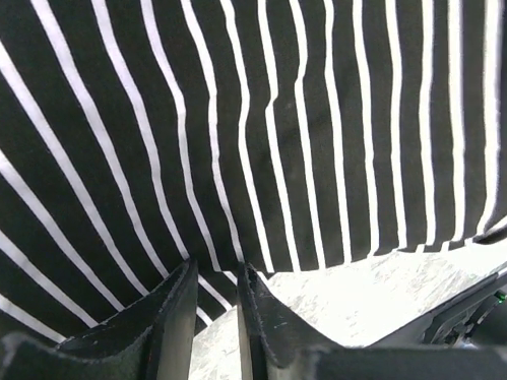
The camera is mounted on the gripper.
(1) fingers to the striped fabric located at column 112, row 128 how far
Reply in plain English.
Solution: The striped fabric located at column 112, row 128 is 67 mm away.
